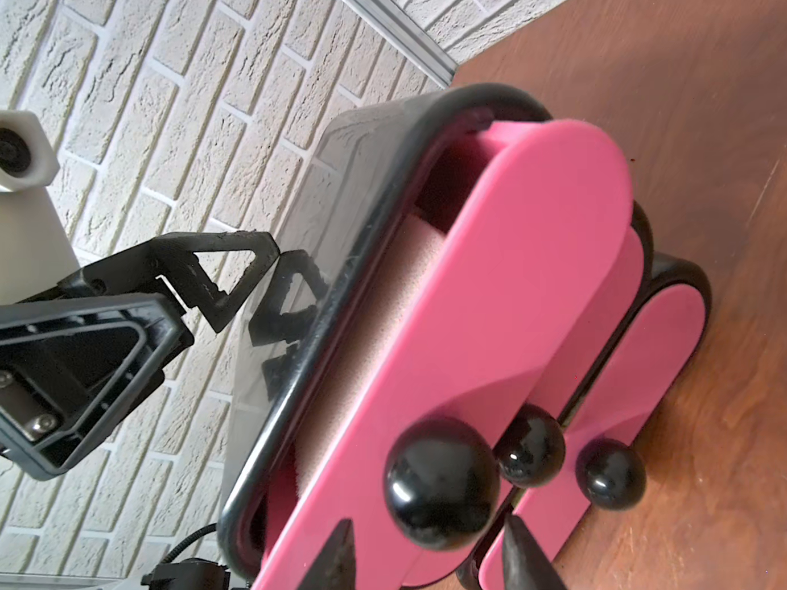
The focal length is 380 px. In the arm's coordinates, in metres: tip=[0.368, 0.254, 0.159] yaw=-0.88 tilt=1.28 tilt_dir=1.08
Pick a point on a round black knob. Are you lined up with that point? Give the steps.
Round black knob: at (440, 473)
Spot straight below the gripper: (445, 542)
Gap right in the picture ≈ 0.006 m
Gap up in the picture ≈ 0.013 m
Picture right, in the arm's axes = (cos(yaw), sin(yaw)) = (cos(-0.88), sin(-0.88)) = (0.637, -0.771)
Picture up, in the arm's axes = (-sin(yaw), cos(yaw)) = (0.771, 0.637)
Move = gap right × picture right + gap up × picture up = 0.006 × (0.637, -0.771) + 0.013 × (0.771, 0.637) = (0.014, 0.004) m
New position = tip + move = (0.368, 0.254) + (0.014, 0.004) = (0.382, 0.258) m
Length of the move = √(0.014² + 0.004²) = 0.015 m
Lined up (within 0.02 m)? 0.015 < 0.02, so yes
